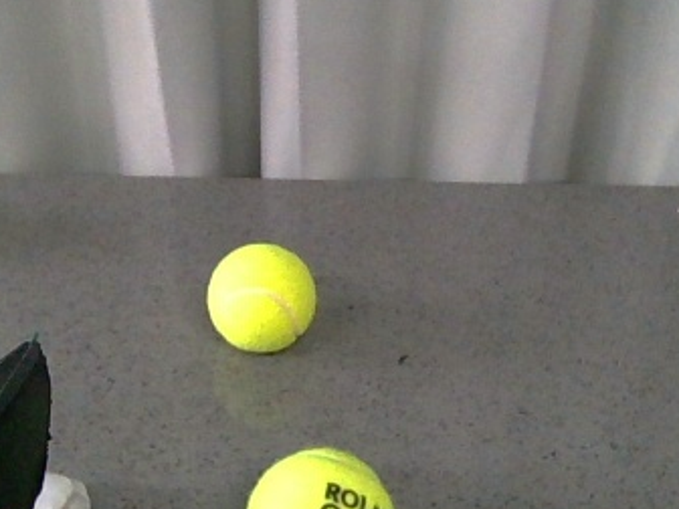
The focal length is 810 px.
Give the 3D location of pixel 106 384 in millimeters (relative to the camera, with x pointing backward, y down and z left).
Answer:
(-488, 78, 141)

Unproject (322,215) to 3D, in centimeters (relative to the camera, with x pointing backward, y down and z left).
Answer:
(-65.8, -3.3, 1.4)

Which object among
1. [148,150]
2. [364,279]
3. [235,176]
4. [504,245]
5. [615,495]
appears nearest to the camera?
[615,495]

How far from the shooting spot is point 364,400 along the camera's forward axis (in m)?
0.48

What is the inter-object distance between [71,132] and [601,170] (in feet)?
1.61

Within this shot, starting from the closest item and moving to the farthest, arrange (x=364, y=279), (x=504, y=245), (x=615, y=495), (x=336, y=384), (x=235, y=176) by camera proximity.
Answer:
(x=615, y=495) → (x=336, y=384) → (x=364, y=279) → (x=504, y=245) → (x=235, y=176)

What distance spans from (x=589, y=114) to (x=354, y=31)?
0.24 meters

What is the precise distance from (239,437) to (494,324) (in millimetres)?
192

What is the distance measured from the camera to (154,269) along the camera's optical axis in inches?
23.06

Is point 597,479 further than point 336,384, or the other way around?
point 336,384

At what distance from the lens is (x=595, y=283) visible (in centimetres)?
59.2

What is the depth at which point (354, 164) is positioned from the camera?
721mm

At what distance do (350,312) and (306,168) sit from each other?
190 mm

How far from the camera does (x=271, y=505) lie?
34.8cm

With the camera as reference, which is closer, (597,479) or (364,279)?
(597,479)

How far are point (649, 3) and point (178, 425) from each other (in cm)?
49.9

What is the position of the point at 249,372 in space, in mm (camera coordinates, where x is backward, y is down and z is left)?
(-501, 72, 56)

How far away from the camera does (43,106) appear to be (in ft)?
2.27

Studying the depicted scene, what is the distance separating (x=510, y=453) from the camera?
17.98 inches

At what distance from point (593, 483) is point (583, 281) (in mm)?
187

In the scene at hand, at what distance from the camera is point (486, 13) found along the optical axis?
62.9cm

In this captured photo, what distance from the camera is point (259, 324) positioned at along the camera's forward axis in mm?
483
